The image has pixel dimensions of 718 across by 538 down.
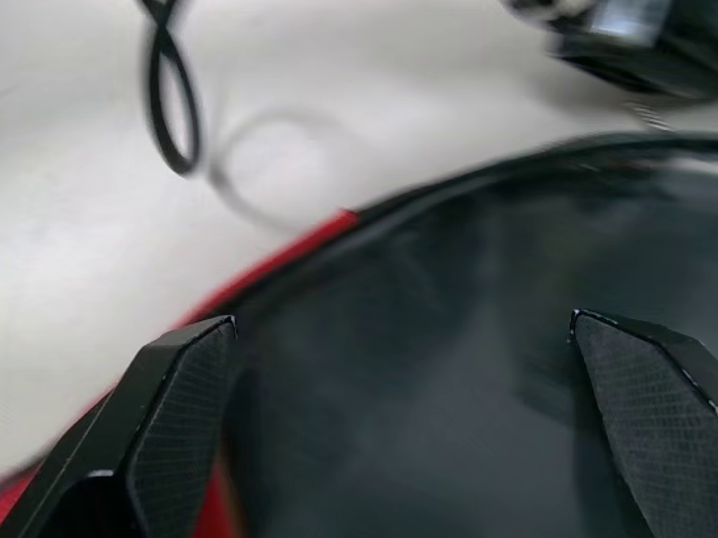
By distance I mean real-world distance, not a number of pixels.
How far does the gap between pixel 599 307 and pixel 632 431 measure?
31 millimetres

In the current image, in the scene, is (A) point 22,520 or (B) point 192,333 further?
(B) point 192,333

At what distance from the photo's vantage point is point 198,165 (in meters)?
0.181

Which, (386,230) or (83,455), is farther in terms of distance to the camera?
(386,230)

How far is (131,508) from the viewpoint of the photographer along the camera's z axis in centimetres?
5.9

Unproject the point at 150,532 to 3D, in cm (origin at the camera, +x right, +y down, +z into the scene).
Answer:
(-2.6, 3.3, 6.2)

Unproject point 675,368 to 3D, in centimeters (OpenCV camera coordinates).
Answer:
(4.4, 1.4, 7.1)

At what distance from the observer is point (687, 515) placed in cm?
6.8

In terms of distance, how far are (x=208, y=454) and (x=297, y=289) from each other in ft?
0.145

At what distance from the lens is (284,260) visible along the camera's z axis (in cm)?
12.0

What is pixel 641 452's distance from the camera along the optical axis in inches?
3.12

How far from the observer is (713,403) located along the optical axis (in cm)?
6.4

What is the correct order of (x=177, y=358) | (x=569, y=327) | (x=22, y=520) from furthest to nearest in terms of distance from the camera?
1. (x=569, y=327)
2. (x=177, y=358)
3. (x=22, y=520)

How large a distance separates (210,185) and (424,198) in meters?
0.083

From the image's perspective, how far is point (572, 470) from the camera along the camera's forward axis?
97mm

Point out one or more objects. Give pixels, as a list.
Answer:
- case (461, 368)

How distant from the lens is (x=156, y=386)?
68mm

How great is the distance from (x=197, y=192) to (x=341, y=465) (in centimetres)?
11.5
